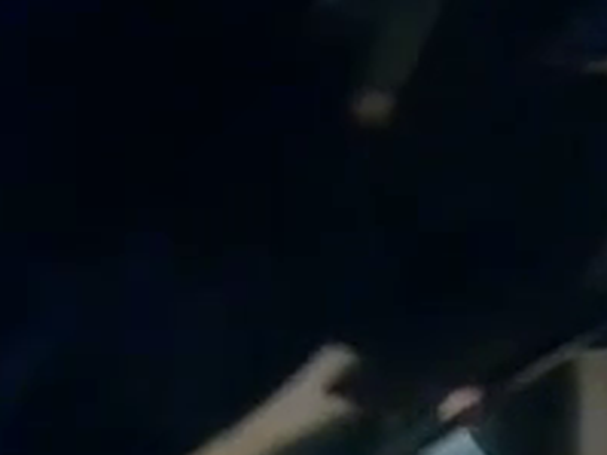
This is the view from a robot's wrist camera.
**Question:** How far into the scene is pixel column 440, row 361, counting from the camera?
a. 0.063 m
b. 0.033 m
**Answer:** a

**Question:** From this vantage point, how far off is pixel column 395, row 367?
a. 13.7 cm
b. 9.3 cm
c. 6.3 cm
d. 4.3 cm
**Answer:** c

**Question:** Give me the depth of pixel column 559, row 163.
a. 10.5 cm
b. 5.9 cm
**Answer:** b

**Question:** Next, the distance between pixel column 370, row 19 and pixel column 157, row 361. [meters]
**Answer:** 0.024 m

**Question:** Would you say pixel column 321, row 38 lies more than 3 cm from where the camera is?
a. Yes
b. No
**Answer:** a

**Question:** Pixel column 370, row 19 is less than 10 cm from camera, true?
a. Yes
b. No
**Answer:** a

